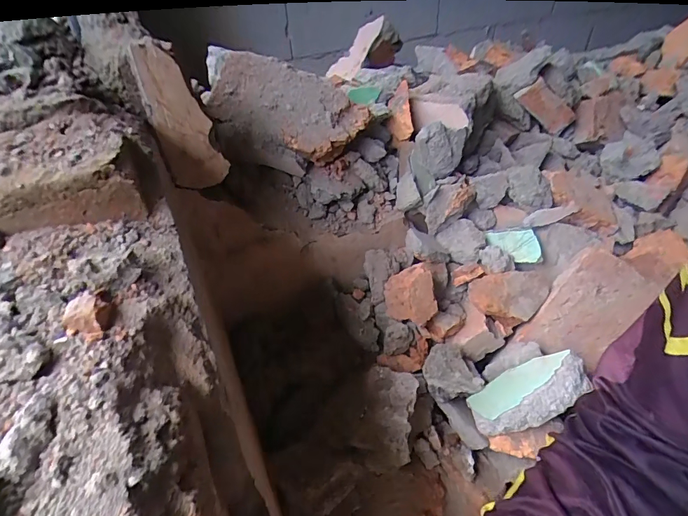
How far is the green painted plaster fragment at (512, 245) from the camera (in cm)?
52.1
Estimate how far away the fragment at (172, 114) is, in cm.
33.3
